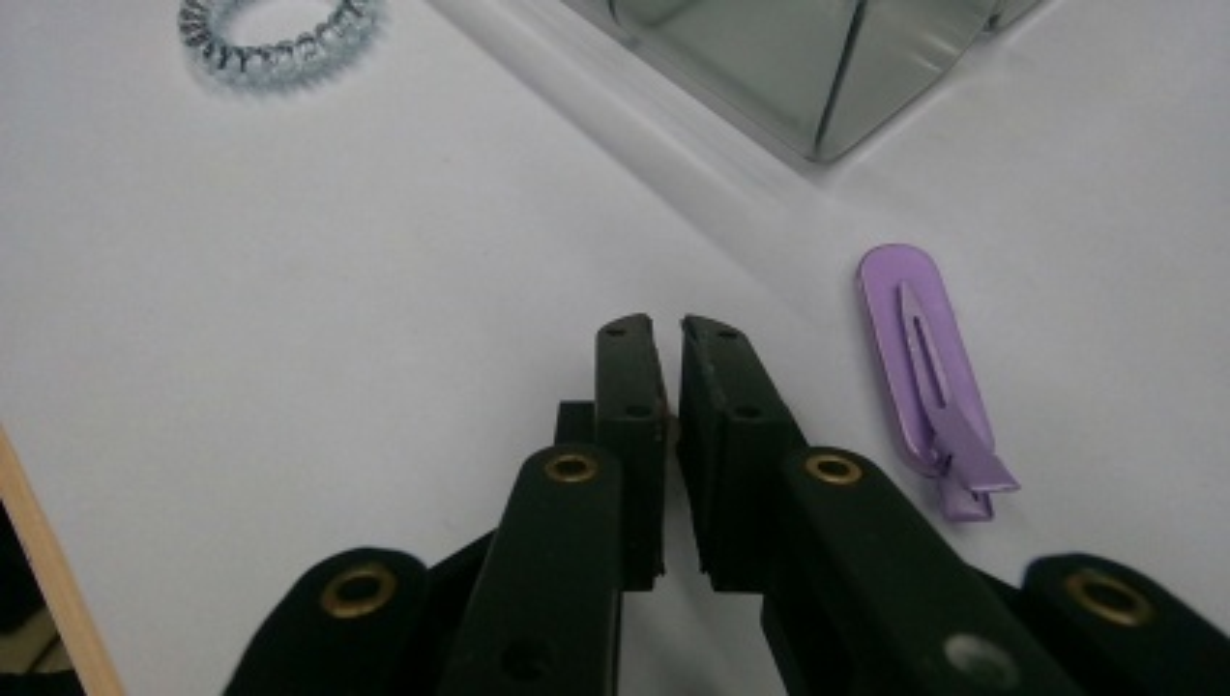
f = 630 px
* **the purple clip @ column 932, row 387 depth from viewpoint (millimeters):** 106
* **object width the purple clip @ column 932, row 387 (millimeters):** 15
* **object length the purple clip @ column 932, row 387 (millimeters):** 51
